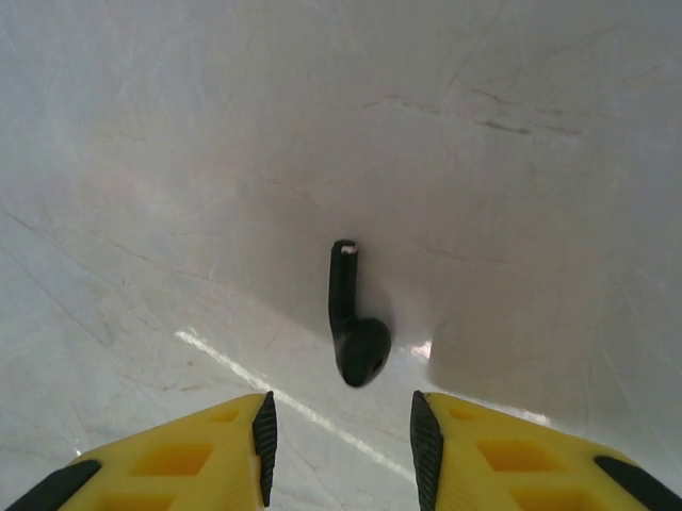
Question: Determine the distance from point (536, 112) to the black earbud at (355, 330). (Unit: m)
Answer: I get 0.056 m.

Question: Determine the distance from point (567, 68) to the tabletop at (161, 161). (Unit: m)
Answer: I get 0.093 m.

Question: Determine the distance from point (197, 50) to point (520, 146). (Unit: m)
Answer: I get 0.073 m.

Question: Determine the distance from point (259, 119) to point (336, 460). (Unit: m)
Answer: I get 0.096 m.

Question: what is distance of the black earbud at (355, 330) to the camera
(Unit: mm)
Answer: Looks like 94 mm.

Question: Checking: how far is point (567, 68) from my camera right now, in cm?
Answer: 7.0 cm.

